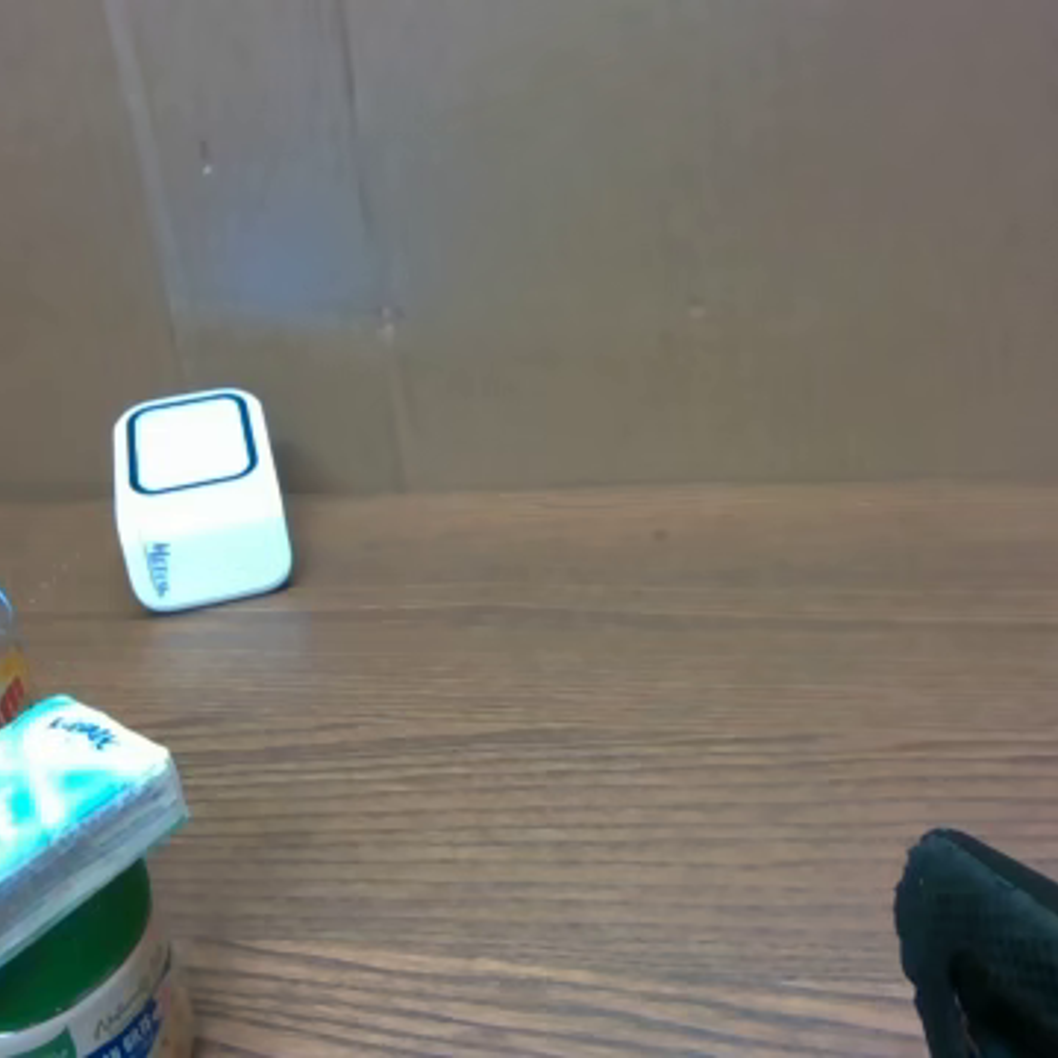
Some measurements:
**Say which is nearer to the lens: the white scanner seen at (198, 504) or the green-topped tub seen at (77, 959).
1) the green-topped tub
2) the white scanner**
1

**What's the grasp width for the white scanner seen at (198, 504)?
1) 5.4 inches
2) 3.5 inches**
2

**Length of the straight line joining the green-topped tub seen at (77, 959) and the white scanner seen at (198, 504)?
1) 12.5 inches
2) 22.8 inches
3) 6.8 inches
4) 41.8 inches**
1

